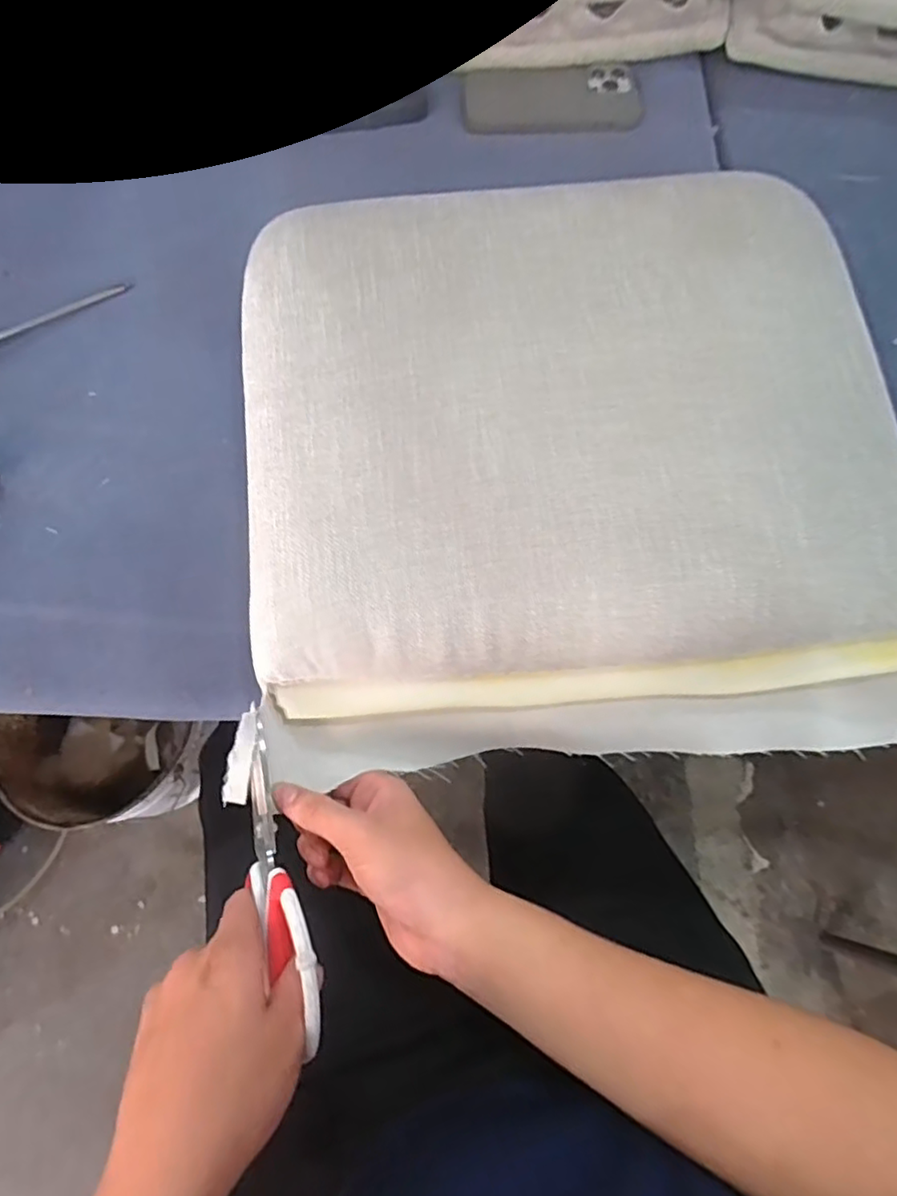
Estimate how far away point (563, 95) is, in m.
0.590
